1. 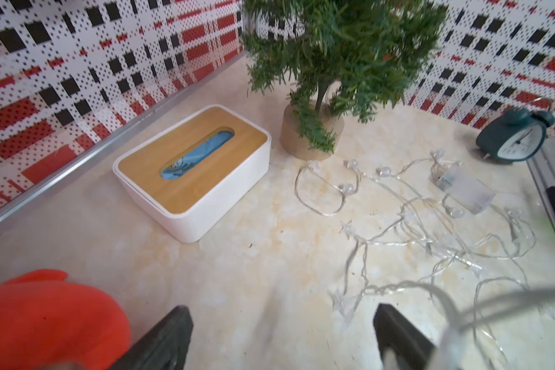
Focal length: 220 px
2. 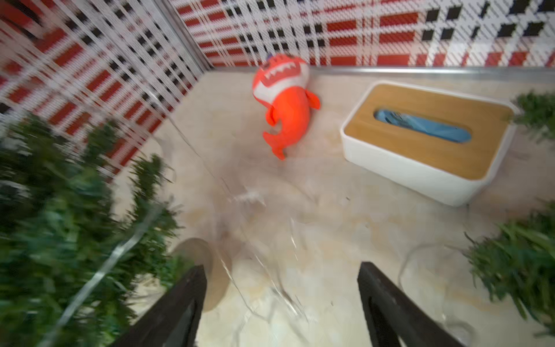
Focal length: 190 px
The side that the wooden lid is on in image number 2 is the right.
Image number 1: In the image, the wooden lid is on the left.
